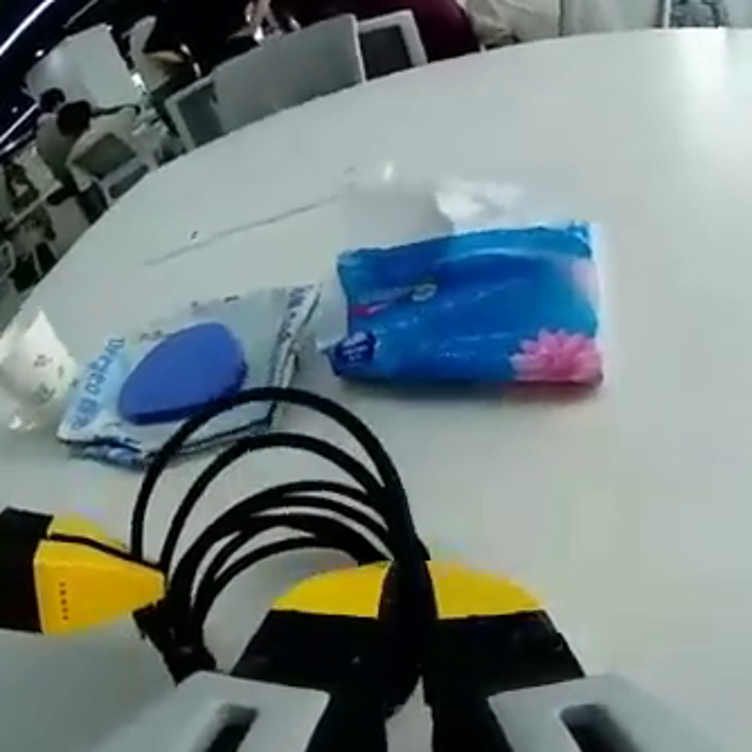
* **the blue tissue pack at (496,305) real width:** 69 mm
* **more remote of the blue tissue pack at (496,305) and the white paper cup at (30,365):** The white paper cup
